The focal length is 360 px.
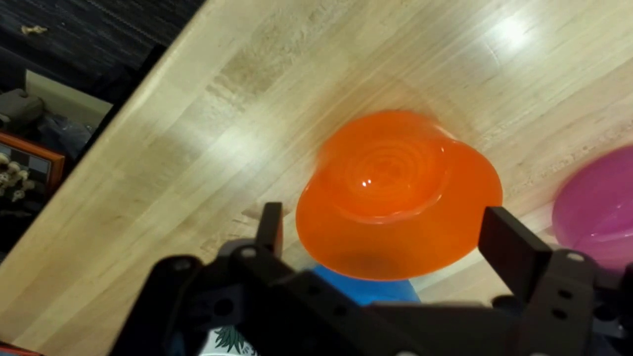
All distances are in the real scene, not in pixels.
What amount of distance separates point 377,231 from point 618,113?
0.17m

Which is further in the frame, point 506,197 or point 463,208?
point 506,197

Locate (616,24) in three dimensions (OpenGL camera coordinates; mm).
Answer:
(159, 81, -192)

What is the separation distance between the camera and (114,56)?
1.07m

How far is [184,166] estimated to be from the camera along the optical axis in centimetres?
24.6

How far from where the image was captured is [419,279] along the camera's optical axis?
334 mm

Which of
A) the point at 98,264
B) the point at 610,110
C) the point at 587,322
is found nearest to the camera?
the point at 587,322

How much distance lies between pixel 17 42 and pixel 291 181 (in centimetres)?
119.9

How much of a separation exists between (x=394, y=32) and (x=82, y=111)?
3.541ft

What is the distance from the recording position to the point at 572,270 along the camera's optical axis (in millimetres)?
107

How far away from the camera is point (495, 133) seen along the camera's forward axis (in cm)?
23.4

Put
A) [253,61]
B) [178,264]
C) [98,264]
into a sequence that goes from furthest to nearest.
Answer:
[98,264] > [253,61] > [178,264]

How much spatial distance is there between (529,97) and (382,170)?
9.8 cm

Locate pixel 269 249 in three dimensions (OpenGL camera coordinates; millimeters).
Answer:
(-16, -24, -121)

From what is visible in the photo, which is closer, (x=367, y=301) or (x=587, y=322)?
(x=587, y=322)

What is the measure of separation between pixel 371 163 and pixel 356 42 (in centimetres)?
8.1

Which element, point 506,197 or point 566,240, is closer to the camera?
point 566,240

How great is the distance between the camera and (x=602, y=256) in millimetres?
285

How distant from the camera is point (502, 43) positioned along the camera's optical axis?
198mm

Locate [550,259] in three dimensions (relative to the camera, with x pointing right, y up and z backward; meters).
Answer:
(0.076, -0.026, -0.118)

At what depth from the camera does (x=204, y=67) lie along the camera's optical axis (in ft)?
0.67

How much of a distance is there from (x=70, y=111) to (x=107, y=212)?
93.3 cm

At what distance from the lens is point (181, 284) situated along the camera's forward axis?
3.80 inches
